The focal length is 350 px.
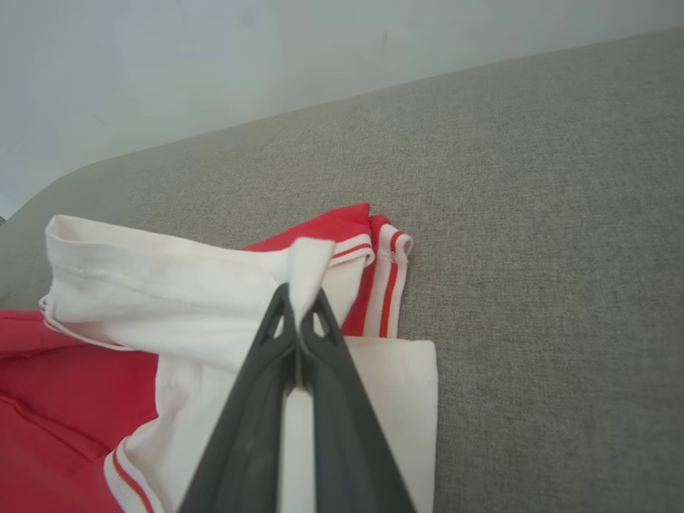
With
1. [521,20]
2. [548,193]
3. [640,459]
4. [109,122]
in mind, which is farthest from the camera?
[109,122]

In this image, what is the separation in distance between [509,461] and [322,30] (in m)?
0.406

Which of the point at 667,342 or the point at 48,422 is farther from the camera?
the point at 48,422

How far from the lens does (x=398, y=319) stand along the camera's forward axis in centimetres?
14.6

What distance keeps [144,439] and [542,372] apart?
159 millimetres

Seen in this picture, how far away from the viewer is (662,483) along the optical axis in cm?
9.9

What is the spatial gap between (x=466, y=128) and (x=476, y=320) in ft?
0.375

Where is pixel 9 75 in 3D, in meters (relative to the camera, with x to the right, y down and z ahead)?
(-0.520, -0.285, 0.486)

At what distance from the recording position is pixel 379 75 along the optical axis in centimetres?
39.2

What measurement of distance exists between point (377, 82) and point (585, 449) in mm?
387

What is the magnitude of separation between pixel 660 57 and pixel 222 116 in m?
0.443

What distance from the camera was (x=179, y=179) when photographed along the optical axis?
275mm

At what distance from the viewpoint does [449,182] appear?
180 mm

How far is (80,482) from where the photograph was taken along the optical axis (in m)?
0.146

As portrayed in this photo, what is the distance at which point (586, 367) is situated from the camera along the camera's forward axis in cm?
11.9

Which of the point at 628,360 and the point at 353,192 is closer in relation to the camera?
the point at 628,360

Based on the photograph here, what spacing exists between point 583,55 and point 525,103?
2.34 inches

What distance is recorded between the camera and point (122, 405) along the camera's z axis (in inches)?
6.48

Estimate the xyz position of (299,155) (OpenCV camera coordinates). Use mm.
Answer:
(-29, -69, 237)

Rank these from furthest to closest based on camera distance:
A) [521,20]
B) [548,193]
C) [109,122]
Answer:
[109,122] > [521,20] > [548,193]

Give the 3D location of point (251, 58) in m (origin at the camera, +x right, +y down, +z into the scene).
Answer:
(-0.107, -0.235, 0.405)

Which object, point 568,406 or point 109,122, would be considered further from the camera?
point 109,122

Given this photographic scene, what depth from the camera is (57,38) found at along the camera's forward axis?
16.84 inches
